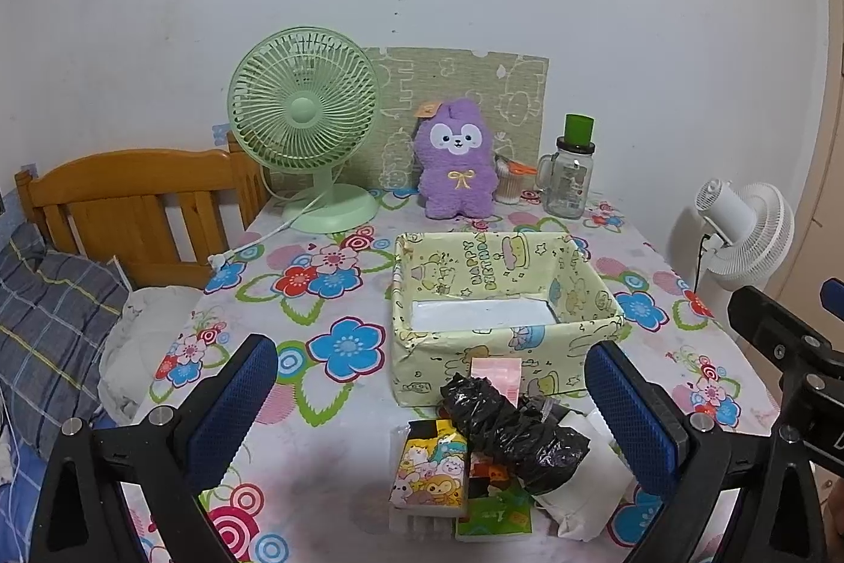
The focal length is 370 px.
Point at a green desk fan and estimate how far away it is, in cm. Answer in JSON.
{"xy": [303, 97], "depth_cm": 43.8}
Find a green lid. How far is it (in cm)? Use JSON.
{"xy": [576, 124], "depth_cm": 58.2}
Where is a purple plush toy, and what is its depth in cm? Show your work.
Position in the image: (453, 143)
Edges: (421, 162), (491, 156)
Size in the image = sqrt((491 - 421)**2 + (162 - 156)**2) = 70 px
Physical size ~ 12.4 cm
Depth = focal length * physical size / size in the image = 370 * 12.4 / 70 = 65.5 cm
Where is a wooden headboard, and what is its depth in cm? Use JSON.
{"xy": [112, 195], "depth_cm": 65.8}
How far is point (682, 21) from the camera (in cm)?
58.7
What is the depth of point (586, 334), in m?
0.272
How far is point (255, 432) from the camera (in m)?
0.268
